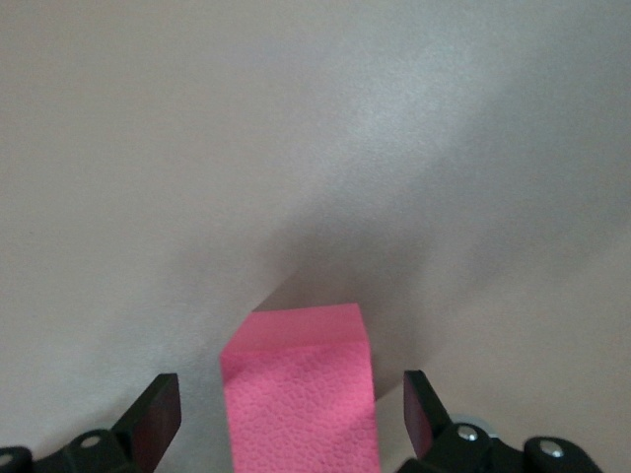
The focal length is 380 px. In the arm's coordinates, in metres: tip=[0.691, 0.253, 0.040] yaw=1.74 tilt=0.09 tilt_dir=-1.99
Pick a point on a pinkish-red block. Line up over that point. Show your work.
Pinkish-red block: pixel (301, 394)
Where the gripper would land: (292, 376)
Gap right in the picture ≈ 0.005 m
Gap up in the picture ≈ -0.001 m
Picture right, in the arm's axes = (cos(yaw), sin(yaw)) = (cos(1.74), sin(1.74)) = (-0.168, 0.986)
Picture up, in the arm's axes = (-sin(yaw), cos(yaw)) = (-0.986, -0.168)
Move = gap right × picture right + gap up × picture up = 0.005 × (-0.168, 0.986) + (-0.001) × (-0.986, -0.168) = (0.000, 0.005) m
Goal = tip + move = (0.691, 0.253) + (0.000, 0.005) = (0.691, 0.258) m
Length of the move = √(0.000² + 0.005²) = 0.005 m
Lined up before moving (within 0.02 m)? 0.005 < 0.02, so yes
